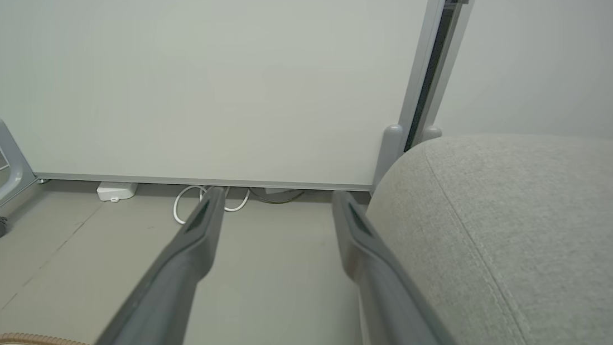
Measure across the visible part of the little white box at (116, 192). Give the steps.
True span ≈ 10.1 cm
Endpoints: (96, 191), (134, 193)
Span in pixels = √((134 - 96)² + (193 - 191)²) = 38 px
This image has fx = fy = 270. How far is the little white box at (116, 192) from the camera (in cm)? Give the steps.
Distance = focal length · true span / span in pixels = 270 · 10.1 / 38 = 71.8 cm
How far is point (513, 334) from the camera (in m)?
0.14
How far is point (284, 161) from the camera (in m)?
0.67
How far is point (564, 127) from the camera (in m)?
0.56
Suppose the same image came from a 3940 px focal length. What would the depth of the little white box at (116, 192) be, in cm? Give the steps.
Distance = focal length · true span / span in pixels = 3940 · 10.1 / 38 = 1047.2 cm
